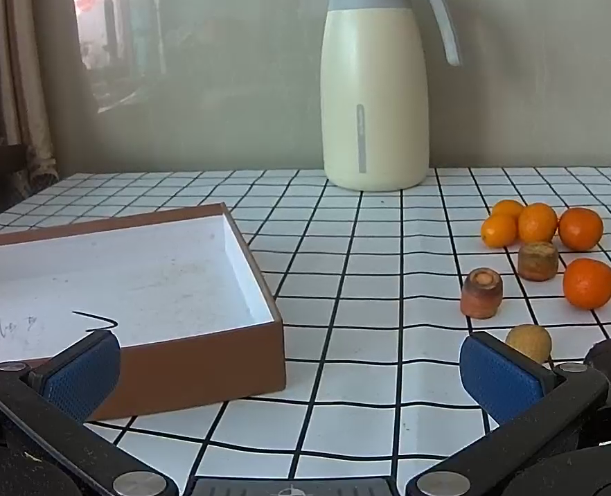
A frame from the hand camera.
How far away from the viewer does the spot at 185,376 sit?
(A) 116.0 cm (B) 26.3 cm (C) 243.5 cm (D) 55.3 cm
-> (B)
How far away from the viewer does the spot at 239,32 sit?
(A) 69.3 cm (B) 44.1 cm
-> (A)
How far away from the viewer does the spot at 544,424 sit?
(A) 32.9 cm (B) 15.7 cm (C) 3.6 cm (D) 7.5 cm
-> (D)
